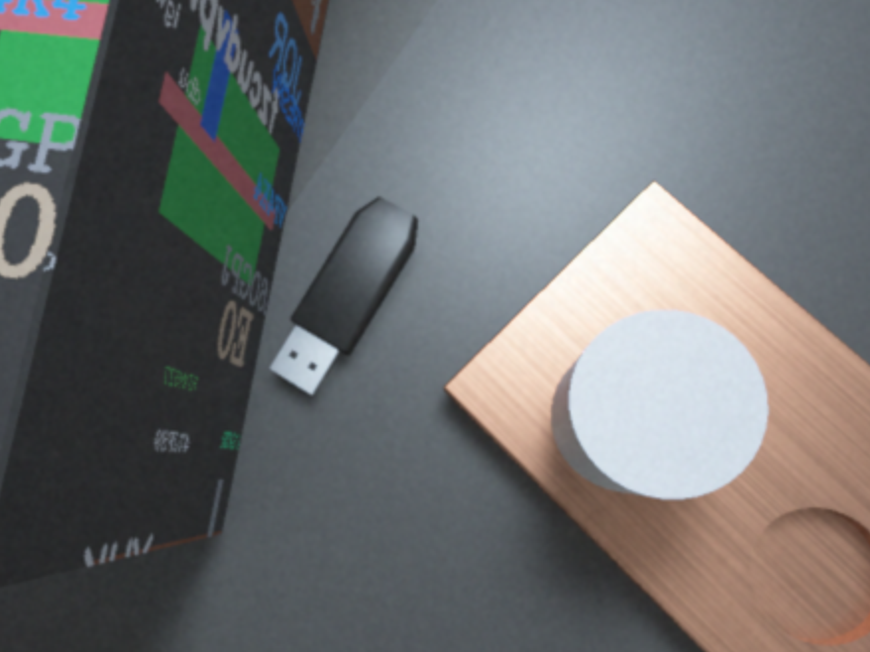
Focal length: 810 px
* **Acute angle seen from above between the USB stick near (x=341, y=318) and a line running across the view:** 59°
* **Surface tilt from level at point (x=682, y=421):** 0°
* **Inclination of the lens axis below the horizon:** 80°
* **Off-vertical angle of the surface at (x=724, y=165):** 90°
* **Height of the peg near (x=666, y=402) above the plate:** 0.04 m
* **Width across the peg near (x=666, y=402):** 0.03 m
